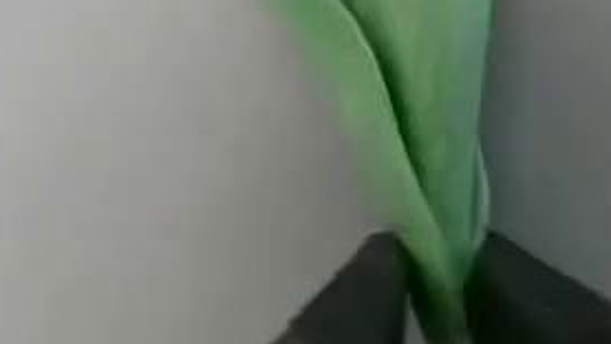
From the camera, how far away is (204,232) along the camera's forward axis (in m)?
0.108

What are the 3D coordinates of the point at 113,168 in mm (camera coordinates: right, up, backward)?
(-28, 1, -109)

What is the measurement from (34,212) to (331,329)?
0.201 feet

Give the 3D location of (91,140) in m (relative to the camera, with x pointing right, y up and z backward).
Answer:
(-0.031, 0.005, -0.108)

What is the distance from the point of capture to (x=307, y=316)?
76mm

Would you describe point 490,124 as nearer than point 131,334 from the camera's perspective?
Yes

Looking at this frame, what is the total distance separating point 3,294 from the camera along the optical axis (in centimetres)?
12.0

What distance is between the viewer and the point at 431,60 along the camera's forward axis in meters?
0.089

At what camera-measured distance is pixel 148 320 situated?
0.377 feet

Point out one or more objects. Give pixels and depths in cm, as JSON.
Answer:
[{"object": "leafy stem", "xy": [429, 78], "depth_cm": 8.9}]

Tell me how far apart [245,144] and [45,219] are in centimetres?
3.6

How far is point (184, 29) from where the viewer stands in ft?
0.326

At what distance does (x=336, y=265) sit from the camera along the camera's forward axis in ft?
0.340

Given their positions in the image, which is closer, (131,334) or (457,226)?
(457,226)

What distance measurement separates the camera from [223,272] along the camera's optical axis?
110 mm

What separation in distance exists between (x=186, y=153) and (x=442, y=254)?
0.039 m

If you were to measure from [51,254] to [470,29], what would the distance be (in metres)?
0.073
